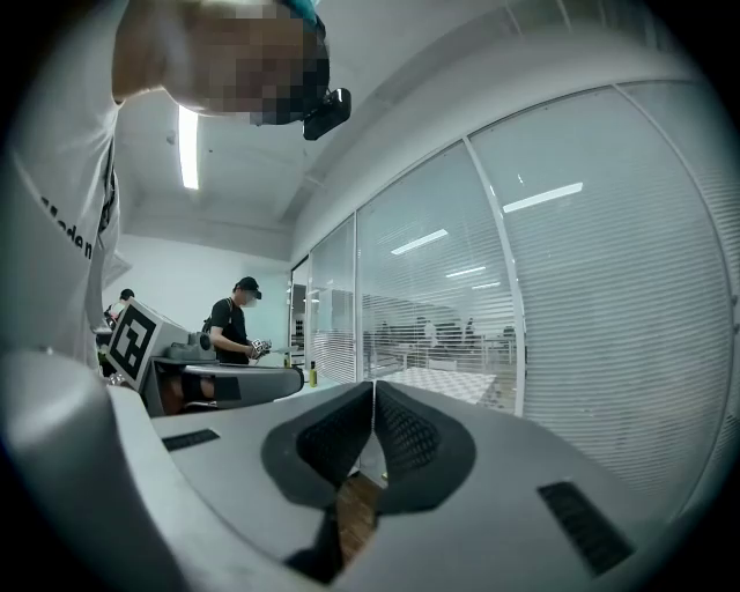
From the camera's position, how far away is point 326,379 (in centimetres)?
147.9

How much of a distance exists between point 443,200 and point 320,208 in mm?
1802

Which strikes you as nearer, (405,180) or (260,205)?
(405,180)

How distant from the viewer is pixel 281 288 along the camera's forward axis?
2730 millimetres

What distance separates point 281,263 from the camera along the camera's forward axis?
278.7 centimetres

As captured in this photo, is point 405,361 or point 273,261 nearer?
point 405,361

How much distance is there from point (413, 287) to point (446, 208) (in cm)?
49.1

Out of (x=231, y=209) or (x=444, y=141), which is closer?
(x=444, y=141)

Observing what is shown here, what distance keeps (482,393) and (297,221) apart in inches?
135.72

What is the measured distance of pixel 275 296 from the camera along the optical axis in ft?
8.703

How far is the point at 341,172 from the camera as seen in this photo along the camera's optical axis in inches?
72.80

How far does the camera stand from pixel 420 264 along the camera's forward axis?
0.984 m

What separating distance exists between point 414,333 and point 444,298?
263 millimetres

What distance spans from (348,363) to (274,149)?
2584 mm

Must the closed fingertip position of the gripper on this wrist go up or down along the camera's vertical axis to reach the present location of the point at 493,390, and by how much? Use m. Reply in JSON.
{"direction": "down", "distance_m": 0.363}

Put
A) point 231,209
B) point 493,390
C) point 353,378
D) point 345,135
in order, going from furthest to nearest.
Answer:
point 231,209 > point 345,135 > point 353,378 > point 493,390

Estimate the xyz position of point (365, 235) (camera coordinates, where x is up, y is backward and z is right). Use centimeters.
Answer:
(49.9, -137.2, -7.4)

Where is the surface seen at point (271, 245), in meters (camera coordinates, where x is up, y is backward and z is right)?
(0.881, -2.701, -1.807)

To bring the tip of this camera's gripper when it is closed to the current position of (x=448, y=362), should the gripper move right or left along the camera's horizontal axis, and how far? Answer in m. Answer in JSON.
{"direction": "right", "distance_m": 0.373}

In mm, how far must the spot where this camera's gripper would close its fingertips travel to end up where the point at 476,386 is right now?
833

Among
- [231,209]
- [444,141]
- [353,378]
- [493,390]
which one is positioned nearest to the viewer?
[493,390]

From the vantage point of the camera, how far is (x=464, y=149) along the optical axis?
0.790 metres

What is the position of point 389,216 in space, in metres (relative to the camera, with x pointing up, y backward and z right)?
(0.580, -1.199, 0.102)

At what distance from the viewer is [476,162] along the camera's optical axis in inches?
28.63

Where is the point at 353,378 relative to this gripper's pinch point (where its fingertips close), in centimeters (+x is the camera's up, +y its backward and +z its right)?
(-60.3, -119.4, -16.6)

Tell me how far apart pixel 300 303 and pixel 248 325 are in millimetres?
894

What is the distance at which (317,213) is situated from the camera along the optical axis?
7.230 ft
